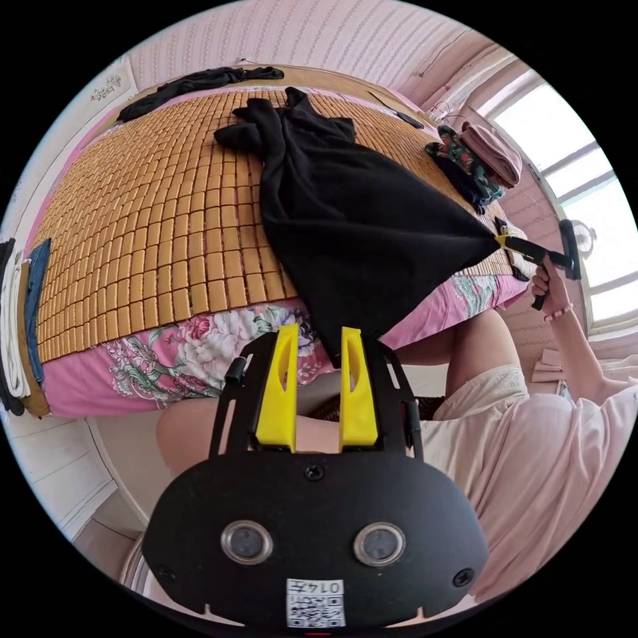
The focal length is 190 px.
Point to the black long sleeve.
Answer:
[346,213]

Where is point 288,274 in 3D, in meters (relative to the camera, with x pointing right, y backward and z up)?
(-0.050, -0.272, 0.077)

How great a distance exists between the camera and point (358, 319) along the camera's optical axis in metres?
0.266

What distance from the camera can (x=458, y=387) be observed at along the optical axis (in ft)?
1.299

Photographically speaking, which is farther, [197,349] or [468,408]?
[468,408]

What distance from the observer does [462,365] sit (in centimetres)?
43.3

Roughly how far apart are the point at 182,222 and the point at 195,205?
4.2 centimetres

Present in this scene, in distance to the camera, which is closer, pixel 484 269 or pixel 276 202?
pixel 276 202

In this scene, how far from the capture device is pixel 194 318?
0.744ft

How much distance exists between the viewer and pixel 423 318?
365 mm

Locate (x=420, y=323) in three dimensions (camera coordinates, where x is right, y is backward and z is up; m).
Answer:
(0.211, -0.366, 0.003)

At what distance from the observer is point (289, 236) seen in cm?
26.3

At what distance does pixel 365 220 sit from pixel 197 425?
0.371 meters

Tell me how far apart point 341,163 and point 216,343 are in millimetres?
364

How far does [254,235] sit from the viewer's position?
267mm

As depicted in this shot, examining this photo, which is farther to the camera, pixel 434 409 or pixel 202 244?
pixel 434 409

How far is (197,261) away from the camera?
0.234 meters

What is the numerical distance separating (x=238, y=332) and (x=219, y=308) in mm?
44
